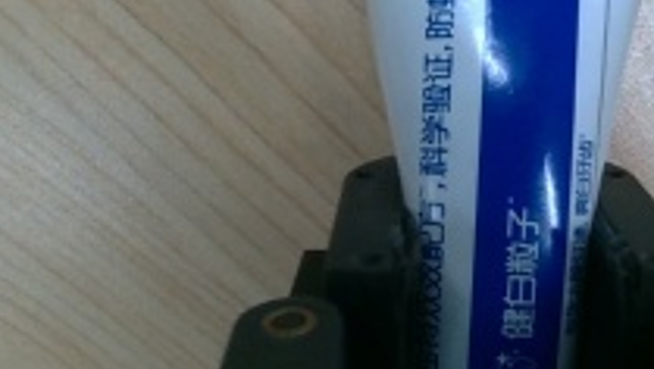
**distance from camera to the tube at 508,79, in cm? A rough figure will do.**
8 cm

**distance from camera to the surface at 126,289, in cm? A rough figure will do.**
13 cm

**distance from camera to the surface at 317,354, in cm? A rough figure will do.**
7 cm

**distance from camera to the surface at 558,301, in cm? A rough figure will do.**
8 cm

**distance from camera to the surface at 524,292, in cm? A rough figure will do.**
8 cm

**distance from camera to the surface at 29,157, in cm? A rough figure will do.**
13 cm

